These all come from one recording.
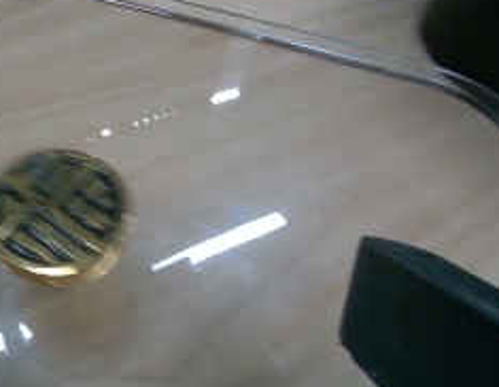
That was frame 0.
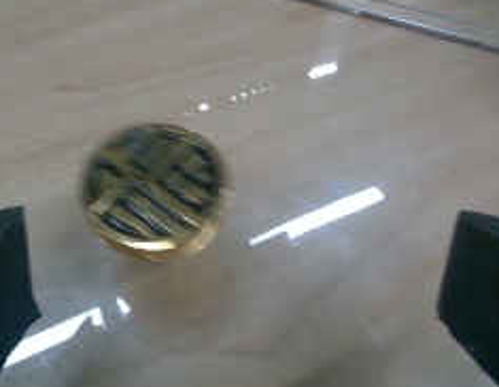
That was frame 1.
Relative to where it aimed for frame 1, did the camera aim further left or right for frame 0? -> right
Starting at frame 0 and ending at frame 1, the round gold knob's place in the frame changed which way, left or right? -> right
